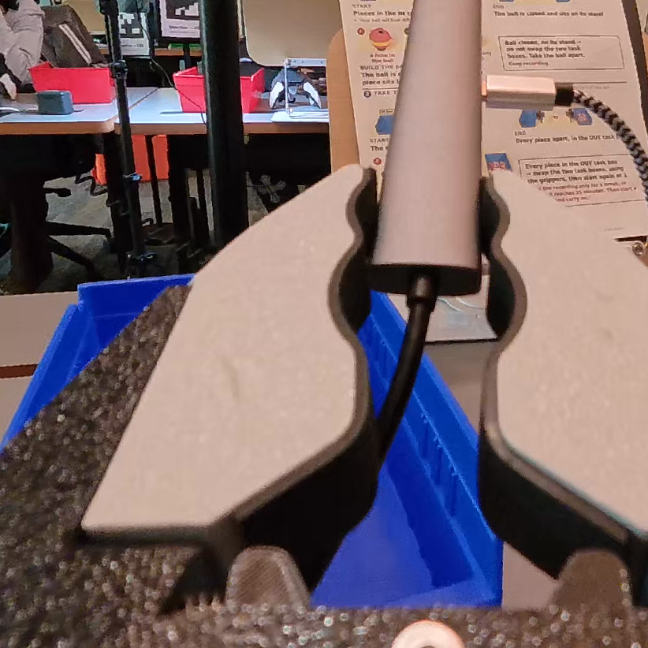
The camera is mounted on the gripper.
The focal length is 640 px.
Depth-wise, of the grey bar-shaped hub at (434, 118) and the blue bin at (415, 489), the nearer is the grey bar-shaped hub.
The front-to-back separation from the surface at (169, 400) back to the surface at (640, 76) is 46.2 cm.
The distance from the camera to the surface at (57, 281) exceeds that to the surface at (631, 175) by 205.6 cm.
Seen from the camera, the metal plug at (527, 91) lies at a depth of 15.1 cm.
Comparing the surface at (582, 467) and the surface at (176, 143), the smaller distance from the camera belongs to the surface at (582, 467).
